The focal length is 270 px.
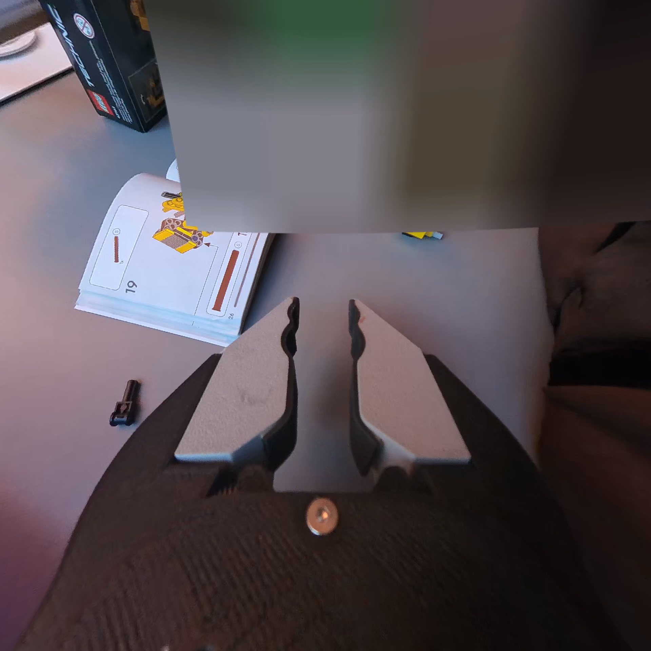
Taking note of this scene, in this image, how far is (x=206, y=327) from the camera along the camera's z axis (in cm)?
16.6

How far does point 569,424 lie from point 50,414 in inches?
11.37

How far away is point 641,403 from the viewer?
13.9 centimetres

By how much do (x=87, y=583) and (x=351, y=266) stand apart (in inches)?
7.61

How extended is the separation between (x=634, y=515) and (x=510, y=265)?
0.563 ft

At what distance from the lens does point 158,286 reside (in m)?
0.17

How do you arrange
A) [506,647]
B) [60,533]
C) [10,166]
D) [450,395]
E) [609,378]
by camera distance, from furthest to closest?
1. [10,166]
2. [609,378]
3. [60,533]
4. [450,395]
5. [506,647]

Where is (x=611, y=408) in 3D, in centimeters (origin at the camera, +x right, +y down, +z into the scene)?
(15.5, 4.5, 14.8)

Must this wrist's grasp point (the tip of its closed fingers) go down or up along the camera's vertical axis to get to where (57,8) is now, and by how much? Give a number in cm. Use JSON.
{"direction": "up", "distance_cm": 19.0}

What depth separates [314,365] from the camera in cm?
17.0

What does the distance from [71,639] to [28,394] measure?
0.525 feet

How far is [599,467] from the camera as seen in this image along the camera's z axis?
146 mm

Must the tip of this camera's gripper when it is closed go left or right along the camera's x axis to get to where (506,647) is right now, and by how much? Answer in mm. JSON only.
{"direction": "right", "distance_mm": 25}

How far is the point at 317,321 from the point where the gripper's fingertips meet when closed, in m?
0.03

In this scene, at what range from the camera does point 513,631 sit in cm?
3.8

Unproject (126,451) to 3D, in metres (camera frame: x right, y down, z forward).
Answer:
(-0.046, 0.029, 0.064)

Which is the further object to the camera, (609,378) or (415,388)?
(609,378)

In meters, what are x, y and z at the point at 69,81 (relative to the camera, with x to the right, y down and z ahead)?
(-0.240, -0.228, 0.256)

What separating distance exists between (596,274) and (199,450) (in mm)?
246

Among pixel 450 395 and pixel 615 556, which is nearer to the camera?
pixel 450 395

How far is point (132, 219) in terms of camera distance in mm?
172

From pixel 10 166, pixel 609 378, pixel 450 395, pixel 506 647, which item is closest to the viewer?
pixel 506 647

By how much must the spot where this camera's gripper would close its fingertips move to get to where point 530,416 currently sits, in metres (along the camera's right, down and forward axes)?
(0.131, 0.073, 0.022)

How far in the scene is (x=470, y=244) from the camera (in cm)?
23.3

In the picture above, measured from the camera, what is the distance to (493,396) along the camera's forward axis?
17.6 cm

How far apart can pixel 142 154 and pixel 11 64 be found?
16.9 cm

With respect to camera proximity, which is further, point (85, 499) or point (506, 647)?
point (85, 499)
